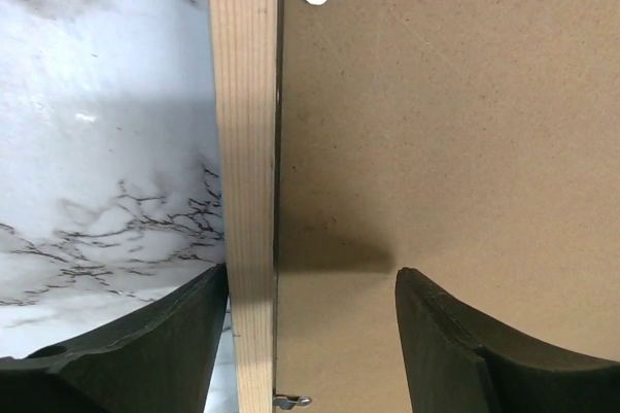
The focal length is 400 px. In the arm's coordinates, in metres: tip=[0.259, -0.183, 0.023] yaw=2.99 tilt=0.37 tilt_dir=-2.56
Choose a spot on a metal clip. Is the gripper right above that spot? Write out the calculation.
Metal clip: at (284, 402)
Spot straight below the gripper: (311, 268)
Offset right in the image ~ -0.017 m
Offset up in the image ~ -0.086 m
Image right, in the arm's axes = (cos(yaw), sin(yaw)) = (cos(2.99), sin(2.99)) = (-0.989, 0.151)
Image up, in the arm's axes = (-sin(yaw), cos(yaw)) = (-0.151, -0.989)
Move = offset right * image right + offset up * image up = -0.017 * (-0.989, 0.151) + (-0.086) * (-0.151, -0.989) = (0.030, 0.082) m
Goal = tip + move = (0.259, -0.183) + (0.030, 0.082) = (0.289, -0.101) m
Length of the move = sqrt(0.030**2 + 0.082**2) = 0.087 m
Lined up (within 0.02 m)? 0.087 >= 0.02, so no
